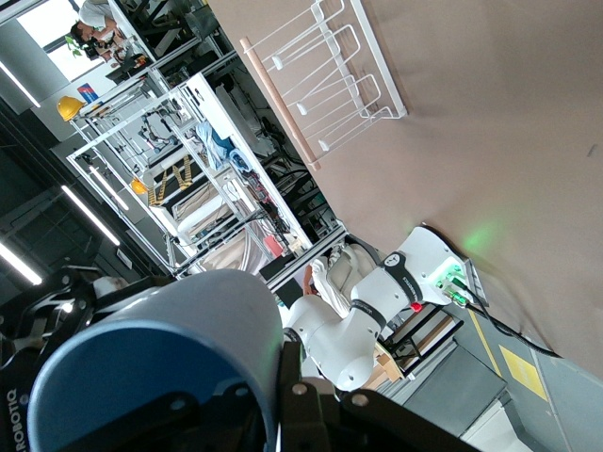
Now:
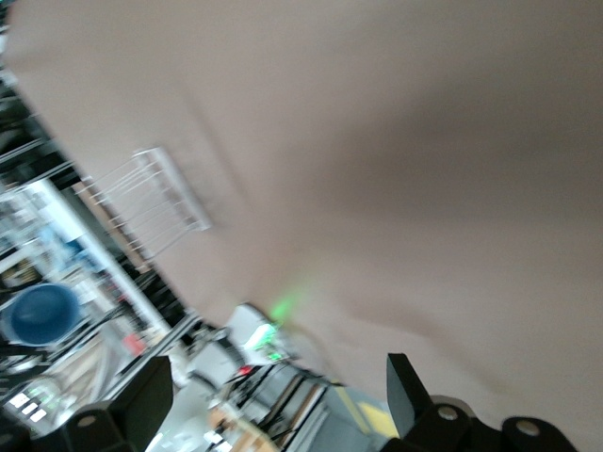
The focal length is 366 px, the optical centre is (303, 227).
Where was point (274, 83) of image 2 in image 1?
out of view
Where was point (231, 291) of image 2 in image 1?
[407, 207]
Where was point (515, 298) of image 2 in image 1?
out of view
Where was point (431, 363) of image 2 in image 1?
out of view
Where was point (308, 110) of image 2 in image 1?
out of view
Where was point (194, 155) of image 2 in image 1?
out of view
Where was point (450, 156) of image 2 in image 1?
out of view
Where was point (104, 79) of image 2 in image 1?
out of view
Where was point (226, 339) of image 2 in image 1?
[399, 267]
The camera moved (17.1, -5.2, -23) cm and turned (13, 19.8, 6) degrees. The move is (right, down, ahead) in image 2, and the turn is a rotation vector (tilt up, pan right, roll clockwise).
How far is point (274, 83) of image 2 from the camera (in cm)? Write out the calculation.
Match in image 1: out of view, so can't triangulate
Depth ≈ 48.4 cm
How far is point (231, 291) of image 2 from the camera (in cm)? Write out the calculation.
Match in image 1: (407, 207)
Lens distortion: small
Without the rotation = (407, 207) rotated by (-13, -19.8, -6) degrees = (280, 287)
Shift in x = 280 - 231 = 49 px
Pixels from centre = 280 - 303 = -23 px
Depth = (focal length × move right - pixels from centre × move ahead) / shift = (366 × 17.1 - (-23) × (-23)) / 49 = (6258.6 - 529) / 49 = 5729.6 / 49 = 116.9 cm
